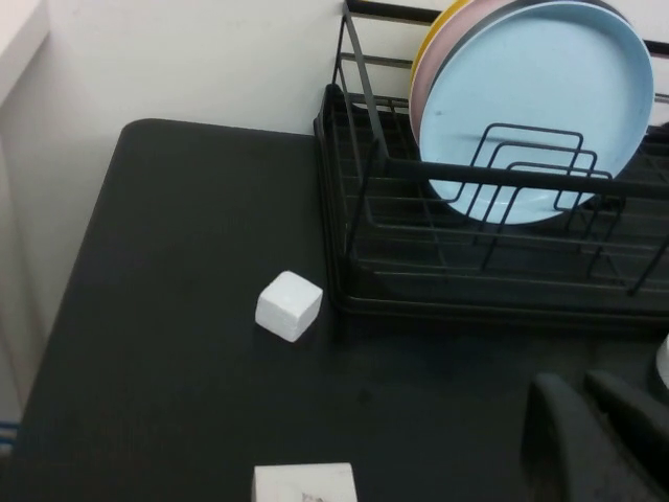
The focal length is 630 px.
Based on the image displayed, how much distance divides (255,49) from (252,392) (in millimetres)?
396

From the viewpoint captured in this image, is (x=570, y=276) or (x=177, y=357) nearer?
(x=177, y=357)

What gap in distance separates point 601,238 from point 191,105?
44.5cm

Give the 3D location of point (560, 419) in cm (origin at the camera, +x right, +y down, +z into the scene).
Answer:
(3.4, 2.3, 9.3)

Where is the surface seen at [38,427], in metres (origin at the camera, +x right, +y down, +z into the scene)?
(-0.171, 0.098, 0.373)

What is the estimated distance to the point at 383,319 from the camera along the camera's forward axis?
0.485 metres

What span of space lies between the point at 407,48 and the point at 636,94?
24.7cm

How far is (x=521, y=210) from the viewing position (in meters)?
0.585

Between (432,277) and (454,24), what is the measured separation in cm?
21.4

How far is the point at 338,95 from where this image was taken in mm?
696

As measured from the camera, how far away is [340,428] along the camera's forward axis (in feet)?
1.323

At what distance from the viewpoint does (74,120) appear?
703 mm

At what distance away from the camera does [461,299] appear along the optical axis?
0.489 meters

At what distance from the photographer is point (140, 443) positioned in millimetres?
374

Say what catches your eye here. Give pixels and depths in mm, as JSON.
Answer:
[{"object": "counter", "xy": [179, 315], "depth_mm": 458}]

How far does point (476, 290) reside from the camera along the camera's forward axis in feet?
1.631

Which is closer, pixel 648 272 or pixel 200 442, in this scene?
pixel 200 442

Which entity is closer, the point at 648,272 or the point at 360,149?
the point at 648,272
